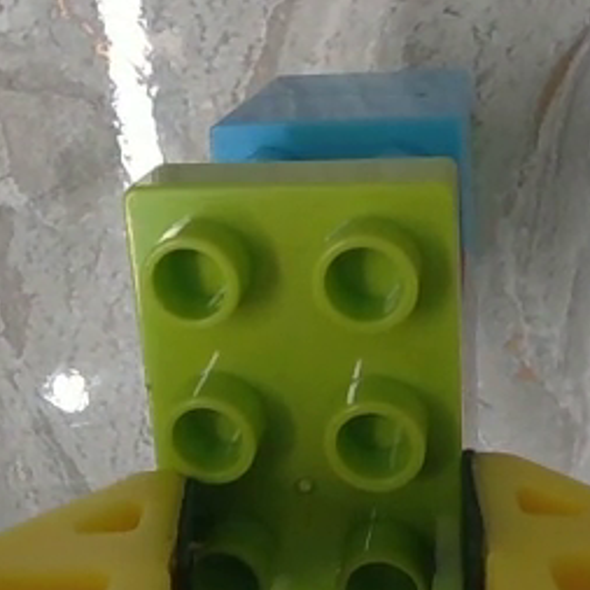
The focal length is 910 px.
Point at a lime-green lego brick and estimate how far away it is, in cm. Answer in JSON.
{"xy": [299, 292], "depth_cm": 8.4}
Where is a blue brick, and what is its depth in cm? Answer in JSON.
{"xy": [402, 110], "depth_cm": 12.7}
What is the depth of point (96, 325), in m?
0.213
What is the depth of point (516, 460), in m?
0.088
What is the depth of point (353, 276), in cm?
8.4
